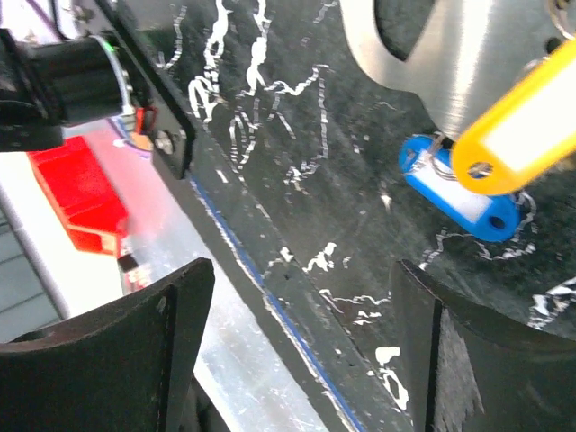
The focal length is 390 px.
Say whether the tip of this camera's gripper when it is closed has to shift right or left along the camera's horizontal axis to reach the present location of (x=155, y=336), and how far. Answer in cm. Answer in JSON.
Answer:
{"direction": "left", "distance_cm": 3.7}

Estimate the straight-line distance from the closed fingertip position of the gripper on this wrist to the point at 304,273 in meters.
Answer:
0.104

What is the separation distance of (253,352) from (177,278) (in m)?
0.307

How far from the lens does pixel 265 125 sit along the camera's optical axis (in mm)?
216

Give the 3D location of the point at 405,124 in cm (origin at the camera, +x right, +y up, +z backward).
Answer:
(4.4, 3.4, -14.3)

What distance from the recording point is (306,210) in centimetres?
21.8

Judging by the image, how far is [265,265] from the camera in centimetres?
29.3

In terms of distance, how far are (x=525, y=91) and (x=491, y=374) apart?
0.063 m

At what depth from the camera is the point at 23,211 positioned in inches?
78.40

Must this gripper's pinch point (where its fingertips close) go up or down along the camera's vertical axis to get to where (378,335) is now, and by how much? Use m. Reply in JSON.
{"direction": "down", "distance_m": 0.047}

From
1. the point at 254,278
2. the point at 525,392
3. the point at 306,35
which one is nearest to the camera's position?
the point at 525,392

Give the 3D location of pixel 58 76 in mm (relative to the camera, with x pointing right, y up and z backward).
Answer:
(-166, 101, -297)

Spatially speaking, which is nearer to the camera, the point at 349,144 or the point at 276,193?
the point at 349,144

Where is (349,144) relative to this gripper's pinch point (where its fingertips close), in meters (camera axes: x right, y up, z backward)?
(0.023, 0.051, -0.021)

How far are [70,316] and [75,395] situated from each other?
223.4 cm

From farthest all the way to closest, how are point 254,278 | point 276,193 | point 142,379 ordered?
point 254,278
point 276,193
point 142,379

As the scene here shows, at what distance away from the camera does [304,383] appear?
327 mm

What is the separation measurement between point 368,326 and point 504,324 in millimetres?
146

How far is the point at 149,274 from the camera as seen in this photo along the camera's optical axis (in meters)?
0.684

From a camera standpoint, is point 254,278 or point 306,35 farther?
point 254,278

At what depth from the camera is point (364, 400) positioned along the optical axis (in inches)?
10.21

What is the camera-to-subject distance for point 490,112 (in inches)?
3.59

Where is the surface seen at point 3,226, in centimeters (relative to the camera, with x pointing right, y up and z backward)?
(-143.8, -5.3, -208.4)

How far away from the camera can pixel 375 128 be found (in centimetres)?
15.5

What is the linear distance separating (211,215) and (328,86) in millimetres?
190

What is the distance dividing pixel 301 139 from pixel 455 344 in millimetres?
138
